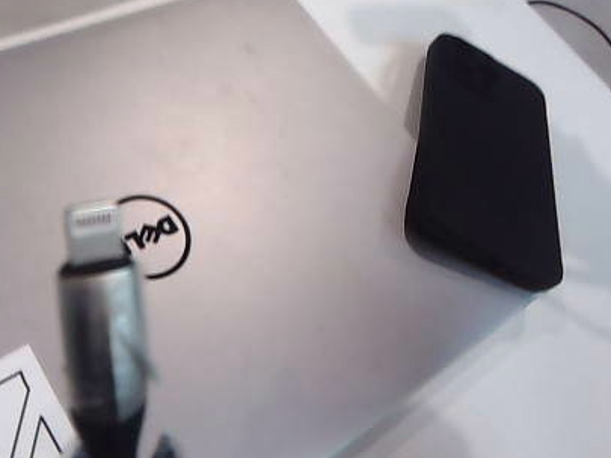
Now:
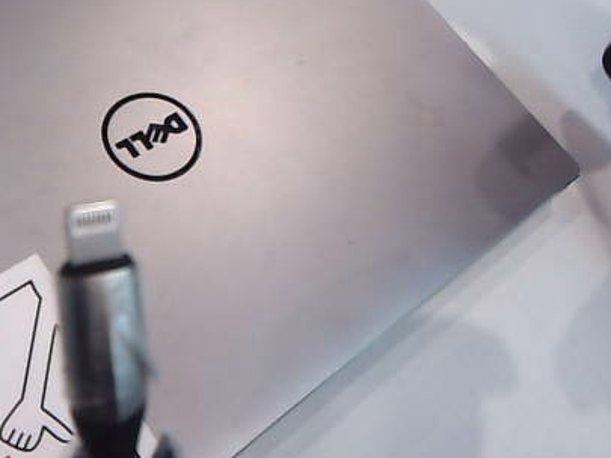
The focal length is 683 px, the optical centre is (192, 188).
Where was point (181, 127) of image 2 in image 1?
[172, 229]
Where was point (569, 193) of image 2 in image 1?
[531, 311]
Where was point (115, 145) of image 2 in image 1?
hidden
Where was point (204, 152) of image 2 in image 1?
[193, 254]
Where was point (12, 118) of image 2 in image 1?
[15, 212]
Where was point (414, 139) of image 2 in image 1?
[387, 252]
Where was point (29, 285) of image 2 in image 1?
[19, 375]
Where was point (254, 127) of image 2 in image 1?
[239, 232]
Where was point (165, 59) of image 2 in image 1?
[160, 164]
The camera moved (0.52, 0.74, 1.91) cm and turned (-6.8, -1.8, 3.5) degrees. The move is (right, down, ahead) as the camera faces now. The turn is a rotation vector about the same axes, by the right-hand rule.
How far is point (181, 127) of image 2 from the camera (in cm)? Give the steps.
Match in image 1: (172, 229)
Lens distortion: small
With the camera's turn undone = (172, 229) rotated by (6.8, 1.8, -3.5) degrees = (194, 148)
Parallax in y = 148 - 127 = 21 px
Pixels from centre = 148 - 188 = -40 px
Depth = (focal length * move down - pixels from centre * move ahead) / parallax = (683 * 0.74 - (-40) * 1.91) / 21 = (505.42 - (-76.4)) / 21 = 581.82 / 21 = 27.7 cm
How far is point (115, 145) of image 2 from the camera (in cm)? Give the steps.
Match in image 1: hidden, so can't triangulate
Depth by eye ~ 26.7 cm
